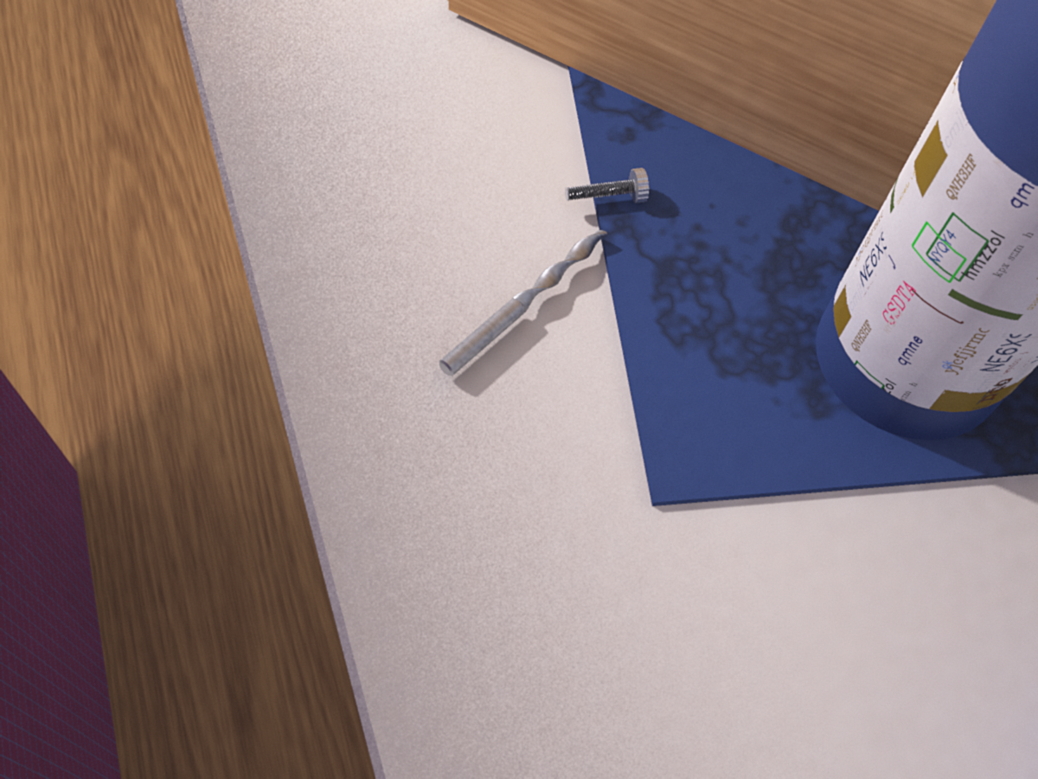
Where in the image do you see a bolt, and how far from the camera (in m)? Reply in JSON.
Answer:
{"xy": [614, 188], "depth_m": 0.287}

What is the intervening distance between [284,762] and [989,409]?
2.617ft

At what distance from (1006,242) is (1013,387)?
5.9cm

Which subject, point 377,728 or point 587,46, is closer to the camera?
point 377,728

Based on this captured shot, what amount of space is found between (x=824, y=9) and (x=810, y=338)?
83 millimetres

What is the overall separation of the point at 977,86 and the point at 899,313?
57 mm

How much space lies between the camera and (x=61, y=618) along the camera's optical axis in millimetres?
841

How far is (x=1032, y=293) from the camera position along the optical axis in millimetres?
204

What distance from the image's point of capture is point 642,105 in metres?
0.31

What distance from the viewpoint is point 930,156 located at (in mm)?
205

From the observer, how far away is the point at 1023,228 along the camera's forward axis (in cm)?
19.1

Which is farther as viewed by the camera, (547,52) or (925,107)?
(547,52)

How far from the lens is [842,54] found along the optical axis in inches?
10.38

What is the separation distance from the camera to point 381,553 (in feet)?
0.78

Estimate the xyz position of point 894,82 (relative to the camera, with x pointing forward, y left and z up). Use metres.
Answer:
(0.262, -0.096, 0.079)

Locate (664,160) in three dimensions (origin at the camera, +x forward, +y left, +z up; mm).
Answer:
(301, -43, 68)

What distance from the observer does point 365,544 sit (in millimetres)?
239

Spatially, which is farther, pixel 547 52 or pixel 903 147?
pixel 547 52
